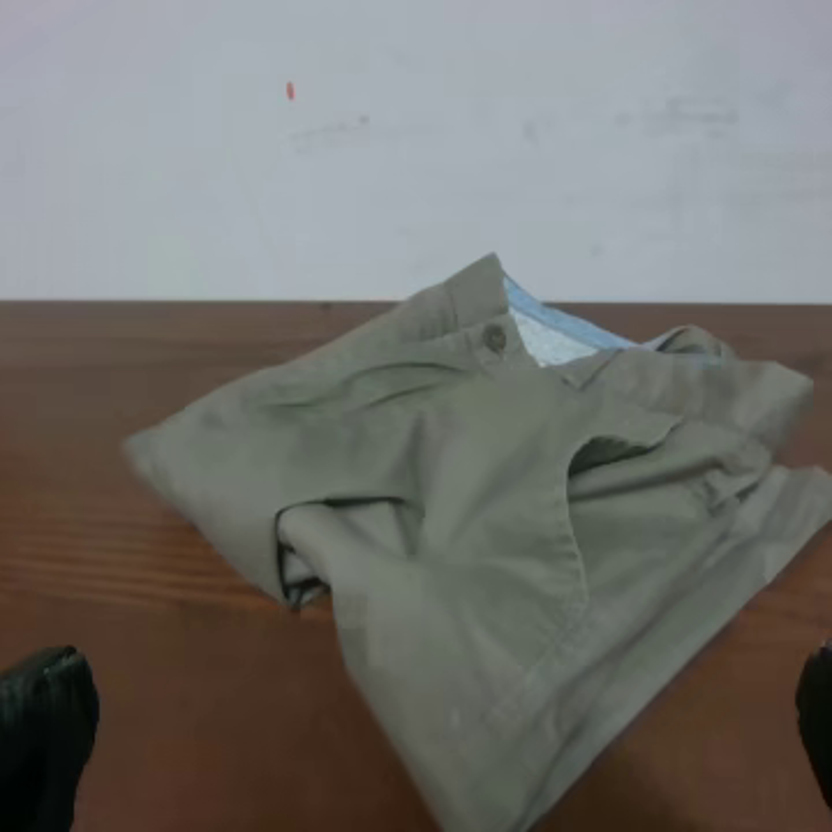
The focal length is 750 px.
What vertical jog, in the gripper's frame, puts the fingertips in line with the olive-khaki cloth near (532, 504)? 92 millimetres down.
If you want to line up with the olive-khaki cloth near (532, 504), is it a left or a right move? Right.
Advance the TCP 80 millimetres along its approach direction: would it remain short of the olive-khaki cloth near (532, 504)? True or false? True.
